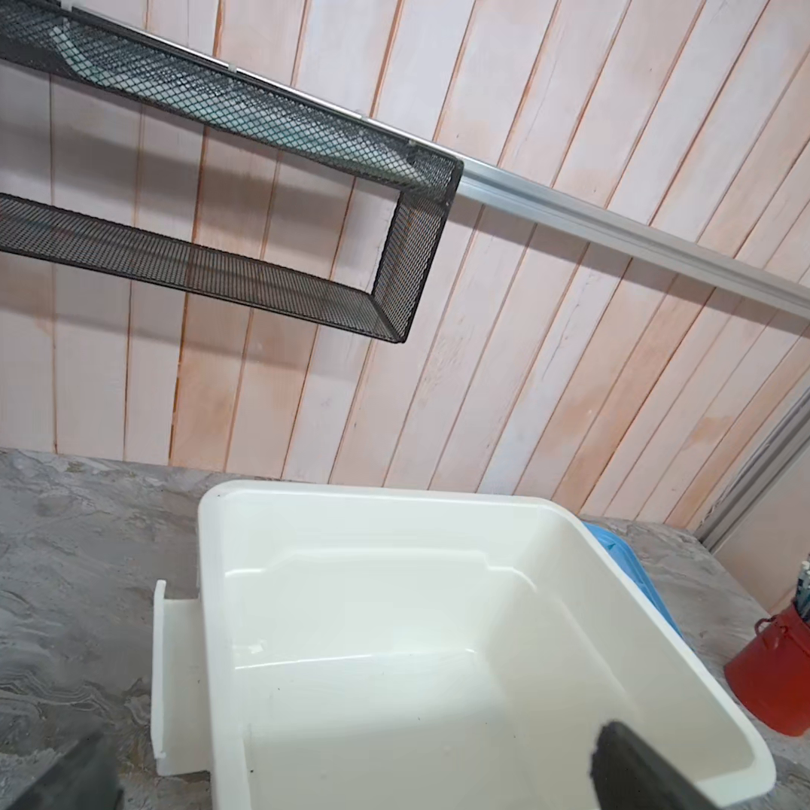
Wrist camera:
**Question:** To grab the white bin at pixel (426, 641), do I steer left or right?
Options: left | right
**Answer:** right

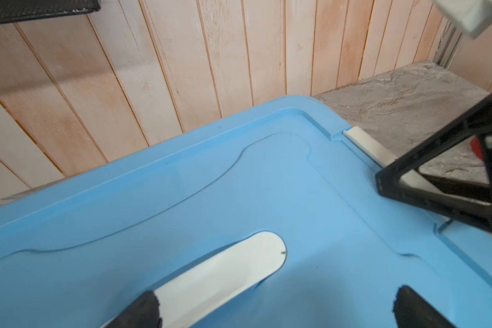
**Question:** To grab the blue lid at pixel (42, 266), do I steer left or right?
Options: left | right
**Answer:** left

